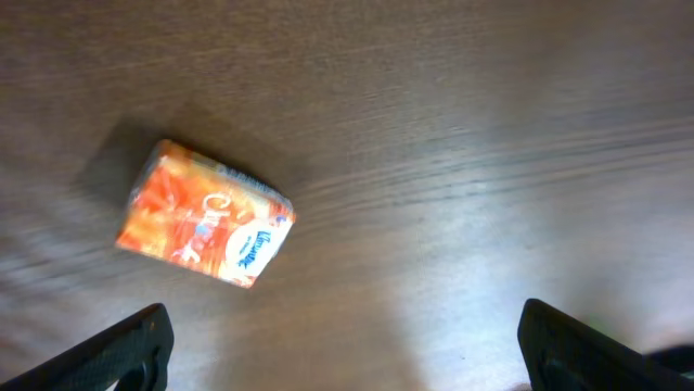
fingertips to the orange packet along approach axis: 7.8 centimeters.
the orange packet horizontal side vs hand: Left.
